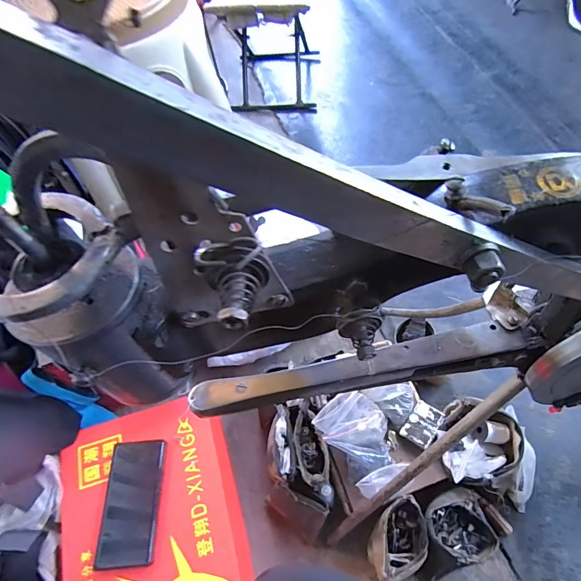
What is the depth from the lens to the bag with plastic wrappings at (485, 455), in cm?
65.9
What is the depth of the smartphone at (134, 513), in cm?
56.5
